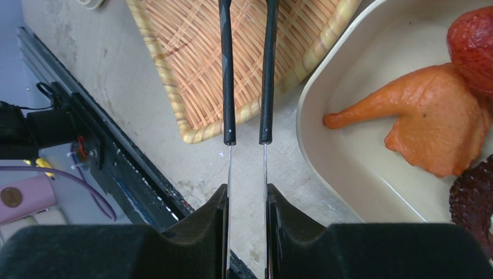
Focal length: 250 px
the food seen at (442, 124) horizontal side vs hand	right
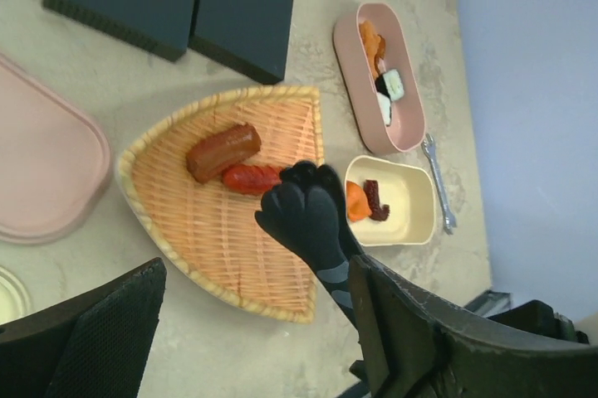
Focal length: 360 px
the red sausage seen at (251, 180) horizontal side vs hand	left
